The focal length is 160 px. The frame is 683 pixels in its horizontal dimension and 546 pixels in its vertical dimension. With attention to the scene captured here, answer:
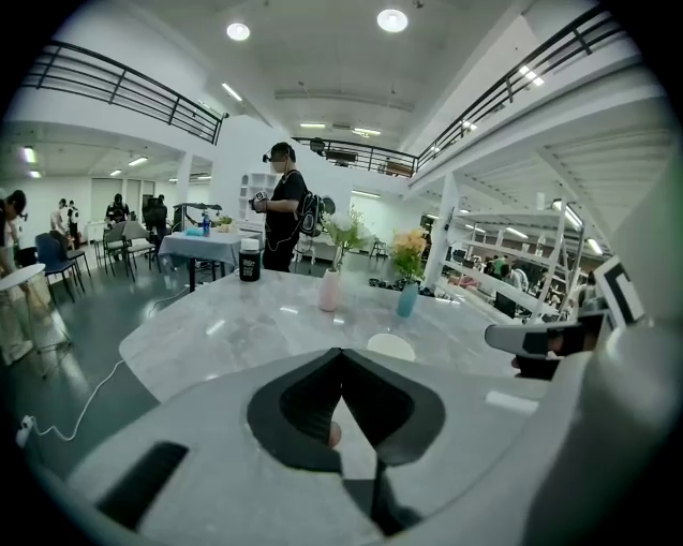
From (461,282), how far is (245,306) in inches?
145.74

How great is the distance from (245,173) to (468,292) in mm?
5442

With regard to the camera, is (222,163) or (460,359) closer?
(460,359)

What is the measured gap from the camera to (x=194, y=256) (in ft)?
3.393

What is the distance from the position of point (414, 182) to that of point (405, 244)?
5105 mm

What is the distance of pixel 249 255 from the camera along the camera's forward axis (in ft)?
1.824

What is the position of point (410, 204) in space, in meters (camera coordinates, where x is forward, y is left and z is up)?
(5.317, -2.475, 2.469)

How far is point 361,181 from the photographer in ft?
15.622

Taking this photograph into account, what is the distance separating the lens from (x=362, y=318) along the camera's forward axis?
494 millimetres

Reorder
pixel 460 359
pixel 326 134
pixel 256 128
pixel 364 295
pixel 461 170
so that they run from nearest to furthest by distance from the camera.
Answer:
1. pixel 460 359
2. pixel 364 295
3. pixel 461 170
4. pixel 256 128
5. pixel 326 134

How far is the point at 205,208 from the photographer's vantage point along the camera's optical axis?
2.809m

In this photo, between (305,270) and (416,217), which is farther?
(416,217)

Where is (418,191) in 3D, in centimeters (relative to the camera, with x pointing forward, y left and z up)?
(423.6, -229.5, 241.4)

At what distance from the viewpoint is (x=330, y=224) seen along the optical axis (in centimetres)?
45.3

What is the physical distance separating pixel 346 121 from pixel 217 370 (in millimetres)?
6577

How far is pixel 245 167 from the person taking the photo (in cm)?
314.7

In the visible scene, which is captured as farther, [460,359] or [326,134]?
[326,134]

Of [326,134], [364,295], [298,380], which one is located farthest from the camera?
[326,134]

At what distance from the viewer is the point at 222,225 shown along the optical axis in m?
1.460

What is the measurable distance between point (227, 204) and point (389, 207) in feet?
16.342

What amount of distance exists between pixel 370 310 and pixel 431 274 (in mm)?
2826

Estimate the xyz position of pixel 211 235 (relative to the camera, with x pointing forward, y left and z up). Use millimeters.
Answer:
(1225, 1182, 337)

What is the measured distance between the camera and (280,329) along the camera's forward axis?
37.5 cm
